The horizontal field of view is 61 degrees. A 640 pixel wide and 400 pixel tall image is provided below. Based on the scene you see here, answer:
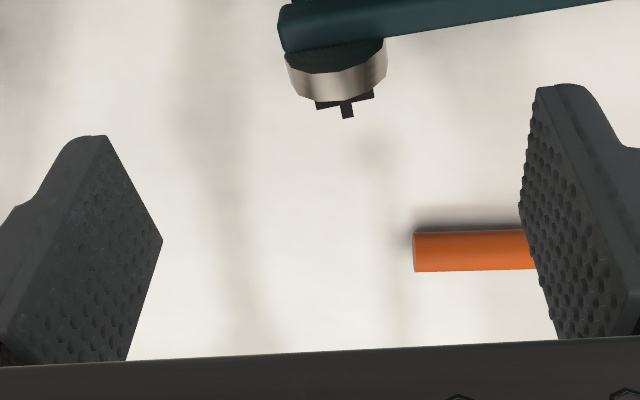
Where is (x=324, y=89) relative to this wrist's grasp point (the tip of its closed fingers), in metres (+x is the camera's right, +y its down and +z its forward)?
(0.000, -0.021, 0.000)

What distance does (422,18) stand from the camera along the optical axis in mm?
129

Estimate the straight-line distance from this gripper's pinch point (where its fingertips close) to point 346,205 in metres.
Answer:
0.108

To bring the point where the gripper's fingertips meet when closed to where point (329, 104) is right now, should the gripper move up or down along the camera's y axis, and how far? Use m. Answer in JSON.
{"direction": "up", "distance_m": 0.020}

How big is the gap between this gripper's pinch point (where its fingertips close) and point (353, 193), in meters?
0.103

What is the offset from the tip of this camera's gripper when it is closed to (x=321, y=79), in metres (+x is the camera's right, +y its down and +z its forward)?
(0.000, -0.023, -0.002)

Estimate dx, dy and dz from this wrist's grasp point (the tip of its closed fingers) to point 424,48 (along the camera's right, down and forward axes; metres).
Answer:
(0.035, -0.045, 0.052)

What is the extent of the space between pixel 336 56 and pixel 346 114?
0.63 inches

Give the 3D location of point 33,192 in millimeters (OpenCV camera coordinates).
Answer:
(-126, -3, 239)

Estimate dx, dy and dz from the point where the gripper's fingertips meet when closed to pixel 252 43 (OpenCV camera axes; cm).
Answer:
(-2.4, -4.7, 5.3)

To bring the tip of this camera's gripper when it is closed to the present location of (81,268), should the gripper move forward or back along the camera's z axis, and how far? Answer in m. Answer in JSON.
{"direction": "back", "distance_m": 0.022}

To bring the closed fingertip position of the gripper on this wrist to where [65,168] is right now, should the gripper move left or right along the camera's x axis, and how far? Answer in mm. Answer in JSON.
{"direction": "left", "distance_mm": 55}

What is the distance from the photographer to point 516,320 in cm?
29.8

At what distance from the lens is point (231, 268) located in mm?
273

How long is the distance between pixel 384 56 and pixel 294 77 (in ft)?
0.075

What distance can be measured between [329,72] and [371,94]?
2.1 centimetres

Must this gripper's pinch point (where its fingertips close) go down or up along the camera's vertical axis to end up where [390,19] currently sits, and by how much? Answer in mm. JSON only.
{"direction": "up", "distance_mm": 37}

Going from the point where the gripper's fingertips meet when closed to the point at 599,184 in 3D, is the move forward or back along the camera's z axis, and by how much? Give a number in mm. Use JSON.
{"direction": "back", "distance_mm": 41}

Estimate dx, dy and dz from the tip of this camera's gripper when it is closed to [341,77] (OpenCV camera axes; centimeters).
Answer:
(0.4, -2.3, -0.3)

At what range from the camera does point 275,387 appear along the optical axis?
6.5cm
